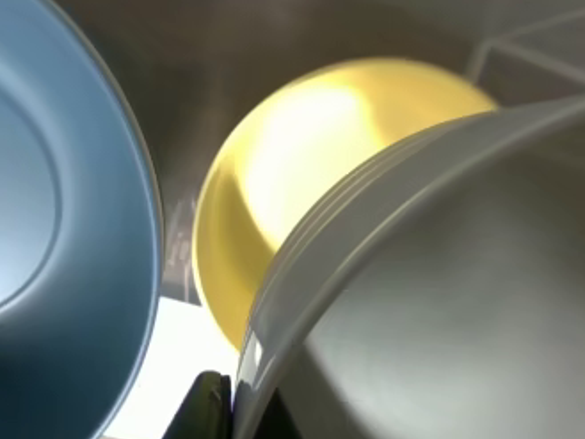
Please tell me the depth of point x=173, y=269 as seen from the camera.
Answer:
241 millimeters
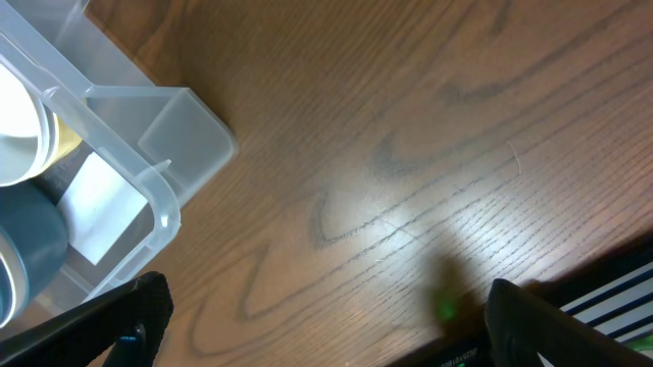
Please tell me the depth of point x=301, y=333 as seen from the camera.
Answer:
361 millimeters
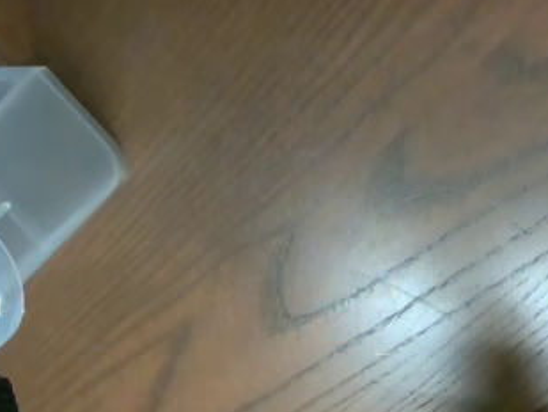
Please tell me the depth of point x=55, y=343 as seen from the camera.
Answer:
347 millimeters
